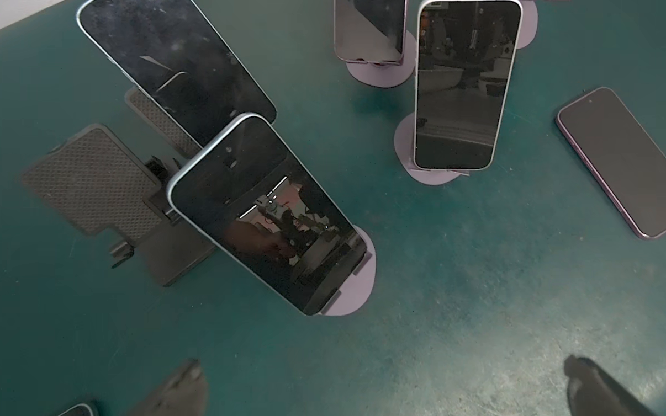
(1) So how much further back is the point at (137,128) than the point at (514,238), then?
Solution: 10 cm
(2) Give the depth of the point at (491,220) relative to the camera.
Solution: 35 cm
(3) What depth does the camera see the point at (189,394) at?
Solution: 10 cm
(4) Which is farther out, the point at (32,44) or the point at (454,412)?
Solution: The point at (32,44)
